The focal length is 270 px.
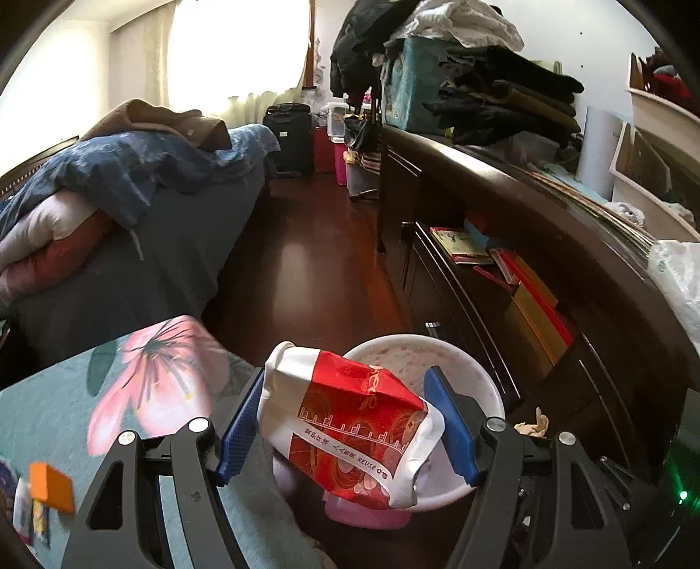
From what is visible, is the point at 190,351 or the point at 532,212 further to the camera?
the point at 532,212

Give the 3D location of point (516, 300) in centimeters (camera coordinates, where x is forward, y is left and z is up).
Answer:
(50.5, -37.6, 0.2)

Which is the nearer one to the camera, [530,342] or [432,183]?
[530,342]

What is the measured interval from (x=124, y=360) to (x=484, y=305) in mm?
591

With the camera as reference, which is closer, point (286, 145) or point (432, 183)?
point (432, 183)

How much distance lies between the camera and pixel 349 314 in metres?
1.023

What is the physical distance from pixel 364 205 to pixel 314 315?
3.661 ft

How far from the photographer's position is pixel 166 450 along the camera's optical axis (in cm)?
6.0

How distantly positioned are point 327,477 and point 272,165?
2.039 metres

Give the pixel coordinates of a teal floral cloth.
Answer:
(65, 394)

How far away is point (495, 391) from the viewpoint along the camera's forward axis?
27.4 cm

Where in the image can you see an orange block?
(50, 486)

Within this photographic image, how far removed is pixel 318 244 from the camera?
4.607ft

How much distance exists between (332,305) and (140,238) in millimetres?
752

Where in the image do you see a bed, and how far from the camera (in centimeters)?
(153, 244), 46.6 centimeters

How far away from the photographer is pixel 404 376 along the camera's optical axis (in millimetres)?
391

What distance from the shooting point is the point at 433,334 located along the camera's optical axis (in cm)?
66.0

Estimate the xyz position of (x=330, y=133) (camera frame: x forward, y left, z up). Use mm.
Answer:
(1882, 125, 1368)

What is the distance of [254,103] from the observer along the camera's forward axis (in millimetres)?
2049

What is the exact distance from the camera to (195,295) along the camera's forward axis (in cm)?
70.2
